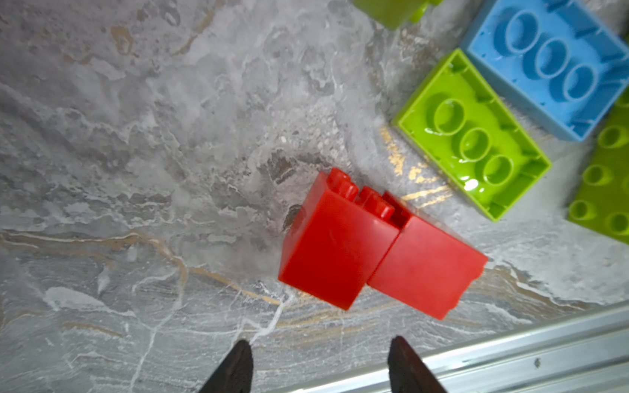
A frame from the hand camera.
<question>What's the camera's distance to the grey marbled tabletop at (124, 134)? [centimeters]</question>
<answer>10.8 cm</answer>
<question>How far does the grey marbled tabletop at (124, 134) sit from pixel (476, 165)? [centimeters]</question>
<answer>15.2 cm</answer>
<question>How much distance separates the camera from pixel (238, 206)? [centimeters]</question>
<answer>11.9 cm</answer>
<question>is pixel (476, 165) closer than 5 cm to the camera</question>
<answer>nope</answer>
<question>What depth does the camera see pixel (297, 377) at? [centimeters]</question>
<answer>14.9 cm</answer>
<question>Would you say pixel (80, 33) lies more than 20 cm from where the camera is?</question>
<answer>nope</answer>
